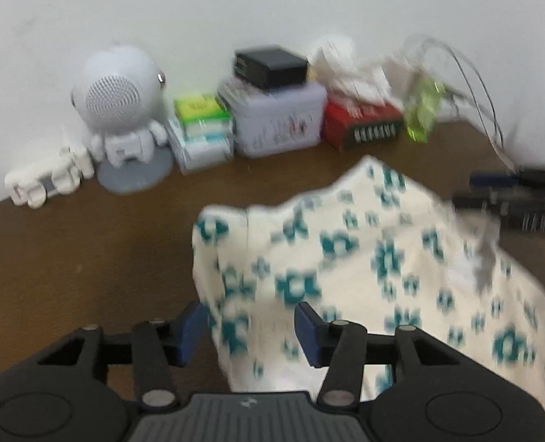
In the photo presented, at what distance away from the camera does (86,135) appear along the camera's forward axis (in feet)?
0.88

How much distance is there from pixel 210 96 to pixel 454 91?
40.4 cm

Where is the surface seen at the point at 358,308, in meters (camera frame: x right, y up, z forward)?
(0.058, -0.059, 0.196)

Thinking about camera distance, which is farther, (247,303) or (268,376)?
(247,303)

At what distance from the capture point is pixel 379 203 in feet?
0.88

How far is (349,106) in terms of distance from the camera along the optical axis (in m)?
0.34

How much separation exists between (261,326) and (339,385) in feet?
0.41

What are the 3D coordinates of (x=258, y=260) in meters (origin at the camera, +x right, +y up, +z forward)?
(-0.010, -0.028, 0.217)

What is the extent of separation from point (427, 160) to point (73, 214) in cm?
40.2

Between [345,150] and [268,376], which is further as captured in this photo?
[345,150]

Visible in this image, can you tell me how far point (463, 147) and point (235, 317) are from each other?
41.5 centimetres

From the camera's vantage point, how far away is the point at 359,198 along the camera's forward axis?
27.1cm

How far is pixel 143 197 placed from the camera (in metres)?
0.27

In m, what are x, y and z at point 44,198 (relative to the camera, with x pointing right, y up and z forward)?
(-0.231, 0.025, 0.248)

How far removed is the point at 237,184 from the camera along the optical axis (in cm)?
28.5

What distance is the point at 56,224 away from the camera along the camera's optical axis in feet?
0.77

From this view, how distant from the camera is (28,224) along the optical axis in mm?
231

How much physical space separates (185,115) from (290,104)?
0.346ft

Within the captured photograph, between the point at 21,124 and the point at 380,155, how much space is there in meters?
0.40

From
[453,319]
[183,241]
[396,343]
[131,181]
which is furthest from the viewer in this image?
[131,181]

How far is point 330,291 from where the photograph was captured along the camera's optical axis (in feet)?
0.67

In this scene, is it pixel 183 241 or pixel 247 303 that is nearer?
pixel 247 303

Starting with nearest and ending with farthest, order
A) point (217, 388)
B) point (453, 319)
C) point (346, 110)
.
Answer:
point (217, 388) → point (453, 319) → point (346, 110)
